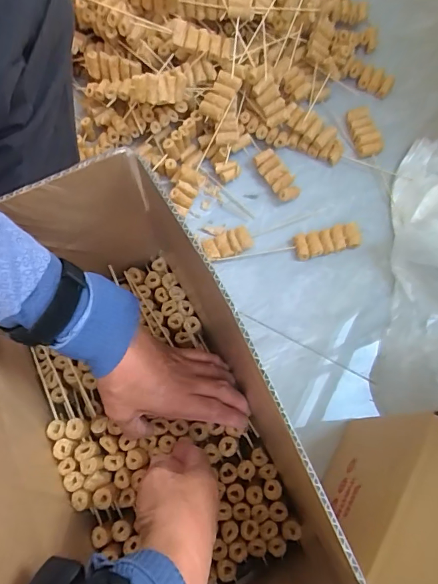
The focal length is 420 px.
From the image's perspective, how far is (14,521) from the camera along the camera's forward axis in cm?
31.4

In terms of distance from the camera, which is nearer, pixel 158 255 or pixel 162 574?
pixel 162 574

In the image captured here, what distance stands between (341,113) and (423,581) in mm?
686

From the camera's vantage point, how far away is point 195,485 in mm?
321

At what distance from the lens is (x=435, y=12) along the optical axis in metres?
0.884

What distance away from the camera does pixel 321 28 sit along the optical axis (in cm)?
74.1

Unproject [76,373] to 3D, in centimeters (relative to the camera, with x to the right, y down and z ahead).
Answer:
(-16.1, 9.2, 47.4)

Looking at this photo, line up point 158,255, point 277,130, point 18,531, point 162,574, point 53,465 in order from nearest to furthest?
point 162,574 < point 18,531 < point 53,465 < point 158,255 < point 277,130

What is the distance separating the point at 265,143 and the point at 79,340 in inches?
20.19

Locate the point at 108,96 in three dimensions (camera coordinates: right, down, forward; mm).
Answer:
(-178, -313, 678)

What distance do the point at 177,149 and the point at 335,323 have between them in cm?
37.1

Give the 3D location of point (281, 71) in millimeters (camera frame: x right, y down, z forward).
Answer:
(107, -378, 730)

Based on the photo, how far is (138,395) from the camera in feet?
1.245

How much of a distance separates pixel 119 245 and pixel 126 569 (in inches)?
12.33

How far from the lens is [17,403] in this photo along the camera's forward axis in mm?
408

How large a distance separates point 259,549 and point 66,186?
39.3 centimetres

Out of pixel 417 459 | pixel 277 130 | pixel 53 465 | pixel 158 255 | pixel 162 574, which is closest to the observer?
pixel 162 574

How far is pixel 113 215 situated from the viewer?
418mm

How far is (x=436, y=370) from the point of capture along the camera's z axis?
20.51 inches

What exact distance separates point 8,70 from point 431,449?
44.4cm

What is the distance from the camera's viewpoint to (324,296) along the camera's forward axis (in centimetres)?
65.1

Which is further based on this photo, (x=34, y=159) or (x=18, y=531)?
(x=34, y=159)

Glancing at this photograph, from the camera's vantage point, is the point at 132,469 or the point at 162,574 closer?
the point at 162,574
